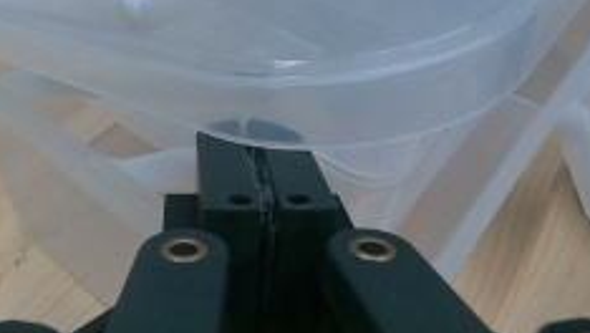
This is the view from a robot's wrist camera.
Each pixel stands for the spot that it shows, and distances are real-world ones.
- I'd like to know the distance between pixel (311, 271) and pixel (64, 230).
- 15.5 centimeters
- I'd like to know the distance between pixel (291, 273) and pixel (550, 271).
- 20.2 centimeters
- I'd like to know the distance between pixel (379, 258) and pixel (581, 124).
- 13.3 centimeters
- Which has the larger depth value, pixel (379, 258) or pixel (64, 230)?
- pixel (64, 230)
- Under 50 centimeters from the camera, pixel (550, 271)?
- yep
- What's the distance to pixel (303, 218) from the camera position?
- 8.6 centimeters
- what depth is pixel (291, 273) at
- 8.8 centimeters
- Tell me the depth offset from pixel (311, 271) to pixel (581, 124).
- 9.7 centimeters
